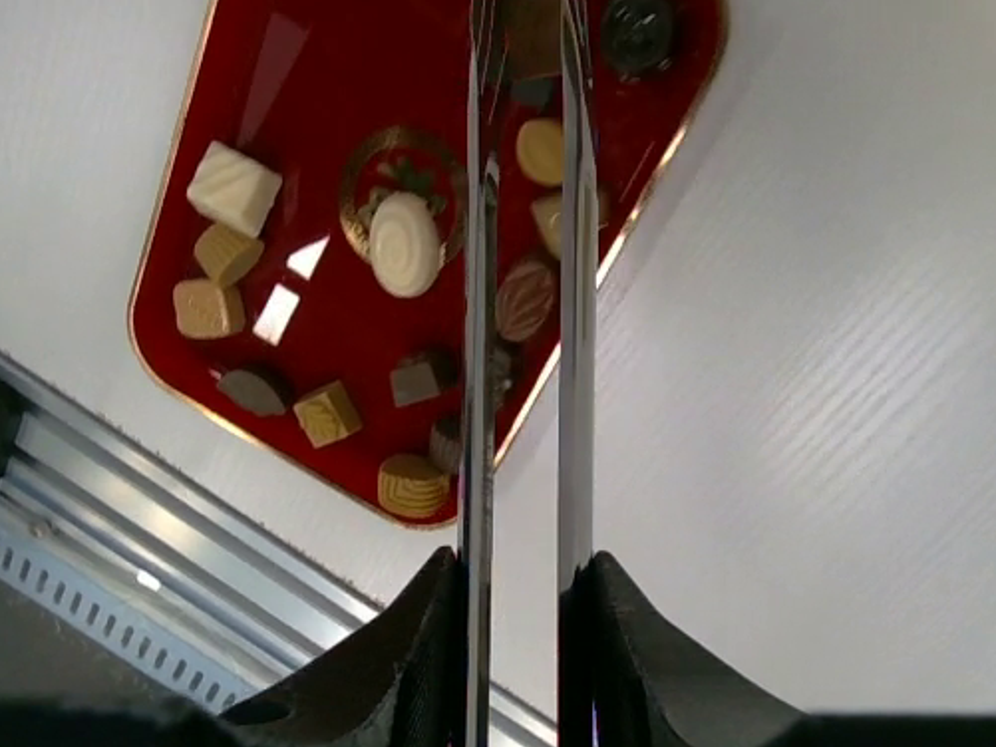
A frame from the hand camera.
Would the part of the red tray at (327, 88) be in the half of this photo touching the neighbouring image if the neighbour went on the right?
no
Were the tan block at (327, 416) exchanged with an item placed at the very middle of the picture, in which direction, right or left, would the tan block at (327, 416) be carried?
right
